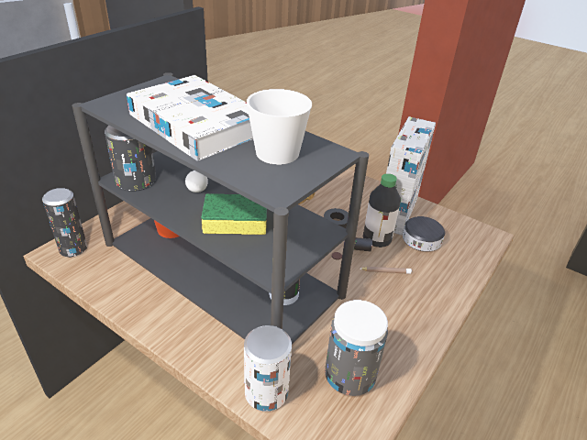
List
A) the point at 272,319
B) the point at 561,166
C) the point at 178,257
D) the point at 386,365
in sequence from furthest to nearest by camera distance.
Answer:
the point at 561,166 → the point at 178,257 → the point at 386,365 → the point at 272,319

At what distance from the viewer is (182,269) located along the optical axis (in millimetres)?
947

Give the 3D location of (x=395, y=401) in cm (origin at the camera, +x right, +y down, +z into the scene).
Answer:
(15.6, 27.7, 75.4)

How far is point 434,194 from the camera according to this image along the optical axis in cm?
218.1

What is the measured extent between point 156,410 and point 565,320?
143.9cm

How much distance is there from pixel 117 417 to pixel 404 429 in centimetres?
82.3

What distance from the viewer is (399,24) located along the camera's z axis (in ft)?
15.24

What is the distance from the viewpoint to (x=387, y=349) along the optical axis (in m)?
0.83

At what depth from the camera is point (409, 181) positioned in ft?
3.26

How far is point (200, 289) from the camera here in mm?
909

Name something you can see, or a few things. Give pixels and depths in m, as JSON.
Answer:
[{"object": "jar", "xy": [356, 347], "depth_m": 0.685}, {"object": "cup", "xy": [278, 130], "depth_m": 0.659}]

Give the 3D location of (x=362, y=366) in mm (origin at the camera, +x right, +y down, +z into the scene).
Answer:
(99, 210, 706)

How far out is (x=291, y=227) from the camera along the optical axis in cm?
82.7

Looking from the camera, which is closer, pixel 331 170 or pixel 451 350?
pixel 331 170

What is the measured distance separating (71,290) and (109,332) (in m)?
0.70

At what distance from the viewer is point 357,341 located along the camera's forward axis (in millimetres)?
678

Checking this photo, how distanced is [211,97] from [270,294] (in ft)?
1.18

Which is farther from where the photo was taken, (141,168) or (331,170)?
(141,168)
